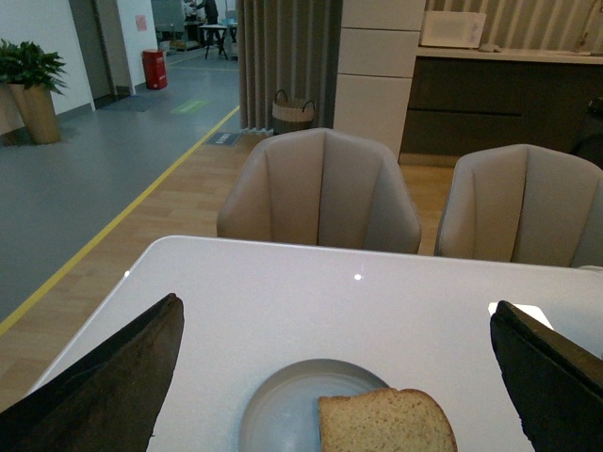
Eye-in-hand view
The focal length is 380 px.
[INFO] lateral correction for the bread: Right
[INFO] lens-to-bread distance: 16 inches
